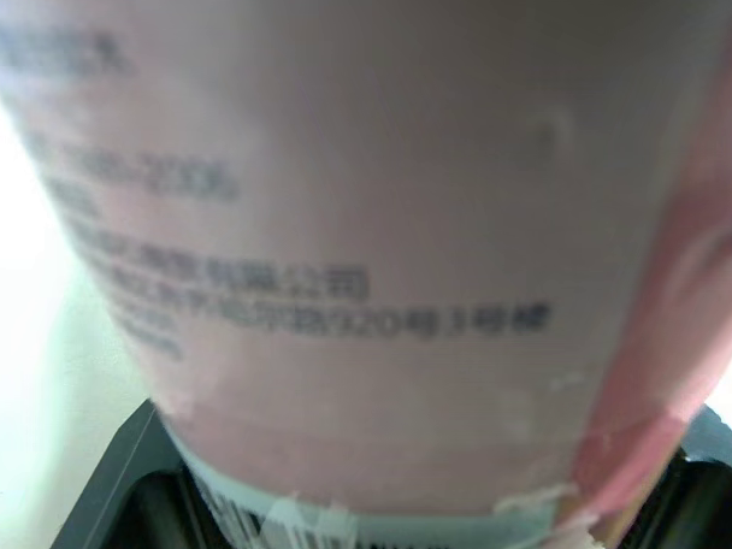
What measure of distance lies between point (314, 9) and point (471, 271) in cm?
2.5

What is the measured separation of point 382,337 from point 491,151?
0.065ft

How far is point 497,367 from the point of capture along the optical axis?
4.7cm

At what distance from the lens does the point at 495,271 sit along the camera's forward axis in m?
0.043

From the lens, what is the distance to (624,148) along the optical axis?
0.136ft

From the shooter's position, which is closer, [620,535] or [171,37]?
[171,37]

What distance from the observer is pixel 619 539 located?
0.212ft

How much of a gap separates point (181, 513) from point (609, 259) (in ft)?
0.201

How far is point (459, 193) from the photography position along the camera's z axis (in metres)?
0.040

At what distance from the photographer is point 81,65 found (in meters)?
0.045

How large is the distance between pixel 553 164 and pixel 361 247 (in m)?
0.018

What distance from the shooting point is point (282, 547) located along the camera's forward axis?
5.9 centimetres

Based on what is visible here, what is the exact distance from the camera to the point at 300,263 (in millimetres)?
44

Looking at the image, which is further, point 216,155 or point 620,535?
point 620,535

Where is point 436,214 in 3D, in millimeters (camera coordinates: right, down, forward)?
(6, -5, 41)

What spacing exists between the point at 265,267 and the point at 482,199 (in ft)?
0.069

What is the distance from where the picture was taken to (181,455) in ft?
0.201

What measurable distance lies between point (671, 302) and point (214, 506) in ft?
0.203

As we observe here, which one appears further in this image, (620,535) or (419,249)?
(620,535)

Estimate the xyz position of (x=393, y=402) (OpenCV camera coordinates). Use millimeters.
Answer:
(3, 13, 48)

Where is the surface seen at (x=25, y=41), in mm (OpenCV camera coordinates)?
(-34, -23, 47)
